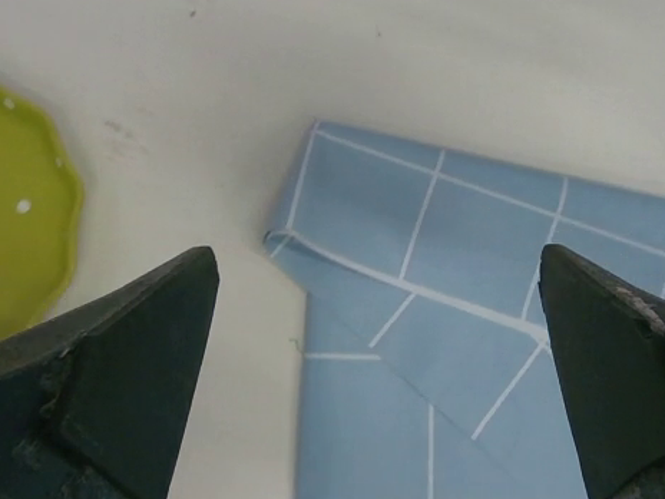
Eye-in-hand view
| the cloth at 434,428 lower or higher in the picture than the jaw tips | Lower. |
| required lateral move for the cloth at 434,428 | Right. |
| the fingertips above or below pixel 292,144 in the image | Below. |
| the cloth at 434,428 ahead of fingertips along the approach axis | 1.9 centimeters. |
